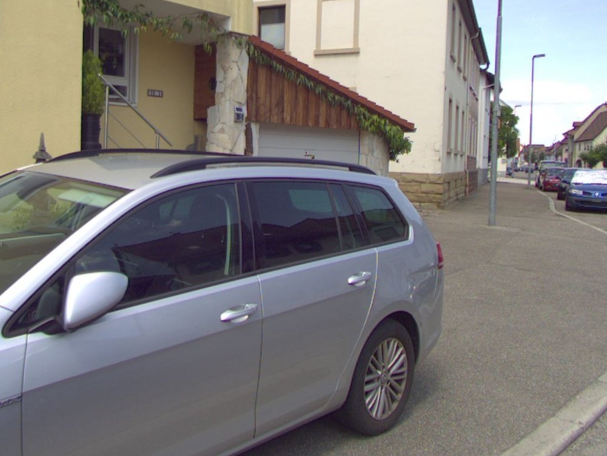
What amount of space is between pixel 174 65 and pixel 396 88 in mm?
10170

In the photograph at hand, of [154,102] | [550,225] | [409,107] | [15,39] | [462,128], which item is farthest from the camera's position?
[462,128]

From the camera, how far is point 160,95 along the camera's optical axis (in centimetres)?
982

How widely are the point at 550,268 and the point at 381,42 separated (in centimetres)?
1099

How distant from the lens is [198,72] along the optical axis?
10347 mm

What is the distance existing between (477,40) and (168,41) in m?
22.2

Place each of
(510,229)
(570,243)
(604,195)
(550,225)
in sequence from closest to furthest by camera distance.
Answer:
(570,243), (510,229), (550,225), (604,195)

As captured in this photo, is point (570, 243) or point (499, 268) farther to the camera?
point (570, 243)

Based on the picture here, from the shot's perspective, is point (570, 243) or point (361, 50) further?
point (361, 50)

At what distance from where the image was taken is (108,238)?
370 cm

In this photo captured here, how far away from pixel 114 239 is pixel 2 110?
12.5 ft

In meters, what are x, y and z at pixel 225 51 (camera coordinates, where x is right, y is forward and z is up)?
(-1.23, 9.33, 2.69)

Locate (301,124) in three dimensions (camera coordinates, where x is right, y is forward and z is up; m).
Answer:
(-0.06, 11.61, 1.91)

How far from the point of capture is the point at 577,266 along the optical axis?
9979mm

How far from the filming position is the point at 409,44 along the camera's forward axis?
18.5 m

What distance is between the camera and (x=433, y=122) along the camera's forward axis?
18597 mm

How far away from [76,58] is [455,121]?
53.5 feet

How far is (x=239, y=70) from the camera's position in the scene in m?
9.36

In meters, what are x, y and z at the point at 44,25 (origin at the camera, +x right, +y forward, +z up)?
(-3.10, 6.69, 2.34)

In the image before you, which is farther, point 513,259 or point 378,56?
point 378,56

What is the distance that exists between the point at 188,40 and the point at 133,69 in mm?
1206

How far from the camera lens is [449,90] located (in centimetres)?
1907

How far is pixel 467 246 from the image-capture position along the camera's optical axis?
11002mm
